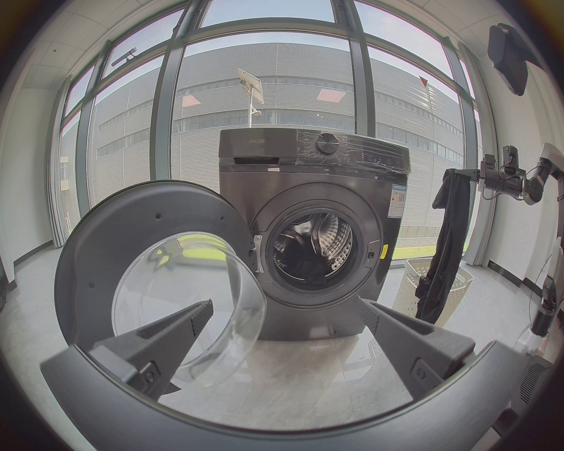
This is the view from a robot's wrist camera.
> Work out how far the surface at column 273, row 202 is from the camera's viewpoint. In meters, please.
0.426
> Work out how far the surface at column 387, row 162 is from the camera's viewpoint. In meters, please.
0.379
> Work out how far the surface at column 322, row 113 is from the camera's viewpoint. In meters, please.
0.884
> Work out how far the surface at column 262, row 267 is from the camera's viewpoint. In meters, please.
0.488
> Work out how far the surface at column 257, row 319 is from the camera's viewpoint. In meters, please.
0.309
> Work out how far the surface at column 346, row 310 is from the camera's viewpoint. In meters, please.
0.544
